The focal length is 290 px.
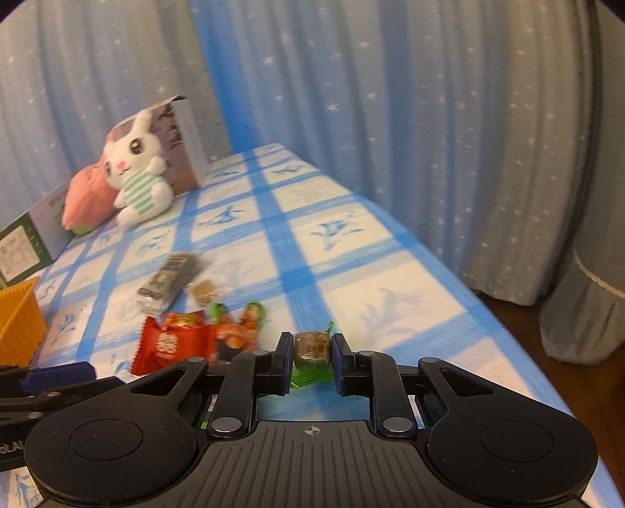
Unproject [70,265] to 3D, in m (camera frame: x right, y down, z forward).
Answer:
(-0.435, -0.009, 0.395)

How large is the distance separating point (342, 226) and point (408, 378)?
0.778 ft

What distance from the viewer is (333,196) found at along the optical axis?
36.6 centimetres

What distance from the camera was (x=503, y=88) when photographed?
0.59 meters

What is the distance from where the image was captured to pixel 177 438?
4.9 cm

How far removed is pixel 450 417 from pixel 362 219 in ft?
0.90

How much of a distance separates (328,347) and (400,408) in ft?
0.24

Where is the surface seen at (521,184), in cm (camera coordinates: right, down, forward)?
(70.5, -29.0, 76.6)

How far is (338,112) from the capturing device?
63.7 cm

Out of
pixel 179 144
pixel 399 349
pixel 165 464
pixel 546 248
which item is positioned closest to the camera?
pixel 165 464

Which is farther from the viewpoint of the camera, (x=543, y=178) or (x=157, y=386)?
(x=543, y=178)

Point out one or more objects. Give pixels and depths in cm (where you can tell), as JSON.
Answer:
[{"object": "orange ridged bin", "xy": [20, 324]}, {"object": "small green-wrapped candy", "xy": [311, 347], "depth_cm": 13.4}, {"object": "counter", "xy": [410, 274], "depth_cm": 23.3}, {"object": "box", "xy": [184, 141], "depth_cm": 46.3}, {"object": "orange-and-green packet", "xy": [240, 324]}]

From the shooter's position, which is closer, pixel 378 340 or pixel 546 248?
pixel 378 340

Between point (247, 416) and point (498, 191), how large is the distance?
1.05 m

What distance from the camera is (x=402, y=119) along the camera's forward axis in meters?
0.64

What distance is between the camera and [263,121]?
669mm

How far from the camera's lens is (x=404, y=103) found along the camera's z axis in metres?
0.62

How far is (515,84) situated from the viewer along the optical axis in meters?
0.57
